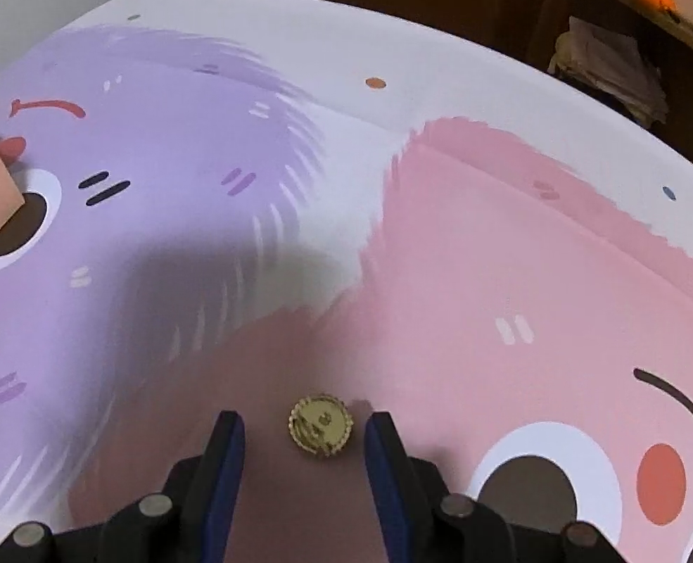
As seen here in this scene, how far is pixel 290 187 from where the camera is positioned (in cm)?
18.1

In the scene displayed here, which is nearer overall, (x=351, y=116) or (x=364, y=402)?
(x=364, y=402)

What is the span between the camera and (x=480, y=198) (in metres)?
0.192

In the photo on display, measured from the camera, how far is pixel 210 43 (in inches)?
9.99

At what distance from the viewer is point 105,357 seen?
0.129 metres

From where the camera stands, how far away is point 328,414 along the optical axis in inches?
4.96

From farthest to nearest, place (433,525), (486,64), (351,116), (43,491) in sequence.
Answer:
(486,64)
(351,116)
(43,491)
(433,525)

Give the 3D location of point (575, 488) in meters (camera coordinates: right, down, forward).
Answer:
(0.083, 0.070, 0.124)

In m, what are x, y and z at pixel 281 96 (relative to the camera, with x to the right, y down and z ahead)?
(-0.034, -0.102, 0.220)

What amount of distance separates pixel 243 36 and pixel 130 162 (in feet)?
0.471

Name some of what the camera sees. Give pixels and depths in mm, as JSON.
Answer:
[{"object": "small round gold brooch", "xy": [321, 424], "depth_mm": 124}, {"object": "table", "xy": [443, 53], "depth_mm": 274}]

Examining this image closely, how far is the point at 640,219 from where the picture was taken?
0.208 metres

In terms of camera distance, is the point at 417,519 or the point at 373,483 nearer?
the point at 417,519

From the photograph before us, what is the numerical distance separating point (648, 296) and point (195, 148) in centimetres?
23.3

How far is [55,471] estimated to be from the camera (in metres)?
0.105

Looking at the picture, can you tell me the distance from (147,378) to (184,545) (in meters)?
0.075

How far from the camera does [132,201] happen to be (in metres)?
0.169

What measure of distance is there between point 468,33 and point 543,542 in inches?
58.19
